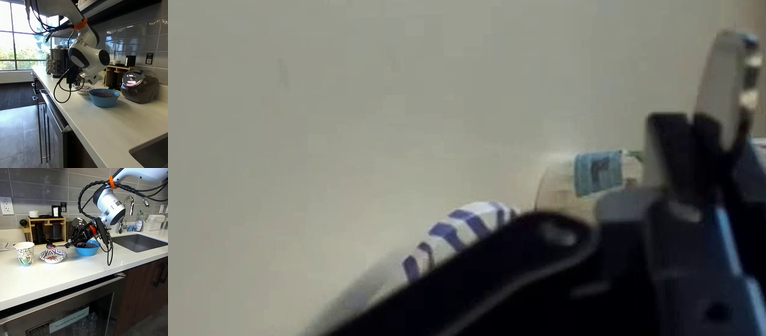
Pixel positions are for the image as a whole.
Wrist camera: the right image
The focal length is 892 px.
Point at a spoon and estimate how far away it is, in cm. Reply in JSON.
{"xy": [732, 89], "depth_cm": 15.0}
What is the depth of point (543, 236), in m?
0.12
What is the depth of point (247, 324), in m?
0.23
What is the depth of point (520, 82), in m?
0.36
